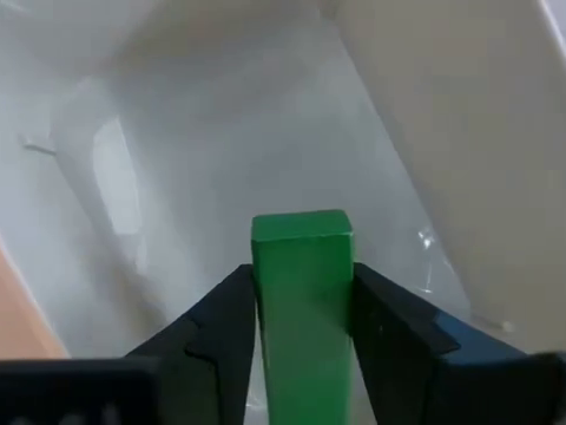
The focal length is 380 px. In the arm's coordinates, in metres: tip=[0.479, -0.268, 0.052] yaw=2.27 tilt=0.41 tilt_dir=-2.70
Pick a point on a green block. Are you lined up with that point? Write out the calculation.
Green block: at (301, 278)
Spot straight below the gripper: (305, 278)
Offset right in the picture ≈ -0.004 m
Offset up in the picture ≈ 0.002 m
Picture right, in the arm's axes = (cos(yaw), sin(yaw)) = (cos(2.27), sin(2.27)) = (-0.644, 0.765)
Picture up, in the arm's axes = (-sin(yaw), cos(yaw)) = (-0.765, -0.644)
Move = offset right × picture right + offset up × picture up = -0.004 × (-0.644, 0.765) + 0.002 × (-0.765, -0.644) = (0.001, -0.004) m
New position = tip + move = (0.479, -0.268) + (0.001, -0.004) = (0.480, -0.272) m
Distance to move = √(0.001² + (-0.004)²) = 0.004 m
Lined up (within 0.02 m)? 0.004 < 0.02, so yes
